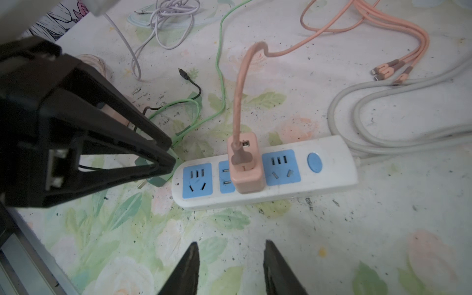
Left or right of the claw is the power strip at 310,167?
Easy: right.
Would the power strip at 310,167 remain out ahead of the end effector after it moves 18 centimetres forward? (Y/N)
N
